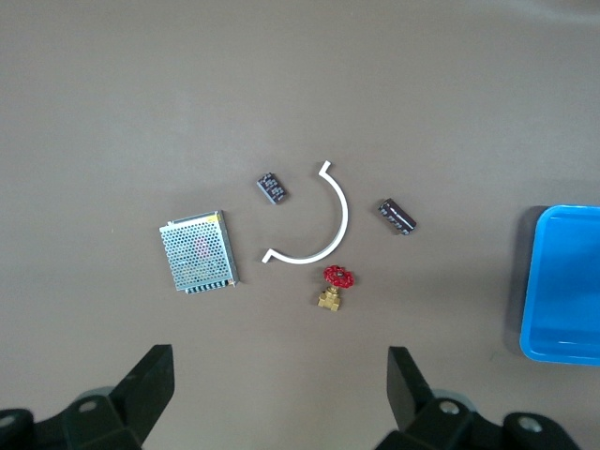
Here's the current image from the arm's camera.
Query: Estimate how far from the lens point x=176, y=201 is.
Result: 62.8 cm or so.
Query: how far apart point x=582, y=406 and point x=45, y=86
Result: About 109.3 cm, straight-line.
Query: Report the depth value at point x=582, y=406.
Result: Approximately 64.6 cm.
Query: Tell me if point x=45, y=86 is nearer to the camera than 40 cm.
Result: no
Query: What's the 3D distance point x=481, y=331 to point x=250, y=112?
Result: I'd say 55.0 cm.
Query: Report the depth value at point x=107, y=219.
Result: Approximately 63.8 cm.
Query: Depth to point x=250, y=112, please.
Result: About 60.5 cm from the camera.
